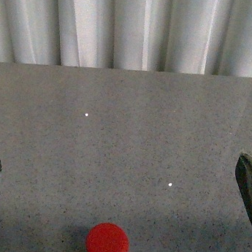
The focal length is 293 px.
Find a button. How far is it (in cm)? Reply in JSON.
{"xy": [107, 244], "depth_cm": 25.1}
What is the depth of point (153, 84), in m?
0.642
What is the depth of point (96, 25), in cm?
68.2
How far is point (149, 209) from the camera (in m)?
0.363
